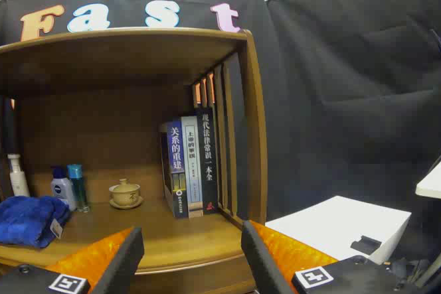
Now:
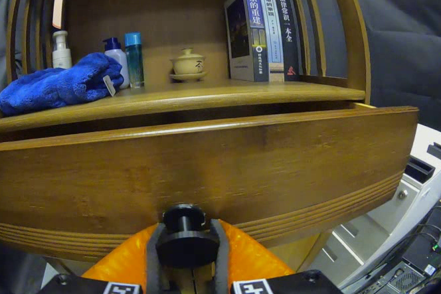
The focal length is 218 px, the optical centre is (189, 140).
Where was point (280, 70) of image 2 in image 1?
[199, 207]
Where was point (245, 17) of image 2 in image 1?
[168, 159]
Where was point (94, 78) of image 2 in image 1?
[43, 227]
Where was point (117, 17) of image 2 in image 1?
[64, 132]
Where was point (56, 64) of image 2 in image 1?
[14, 186]
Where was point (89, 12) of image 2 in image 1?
[39, 123]
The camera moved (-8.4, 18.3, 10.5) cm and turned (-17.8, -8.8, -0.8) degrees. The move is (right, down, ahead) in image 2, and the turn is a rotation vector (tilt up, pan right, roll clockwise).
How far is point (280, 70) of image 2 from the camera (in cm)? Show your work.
Same point in image 1: (199, 207)
Lens distortion: too large to triangulate
Depth ≈ 38.4 cm
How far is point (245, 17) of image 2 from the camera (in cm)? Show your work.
Same point in image 1: (168, 159)
Lens distortion: too large to triangulate
Depth ≈ 36.4 cm
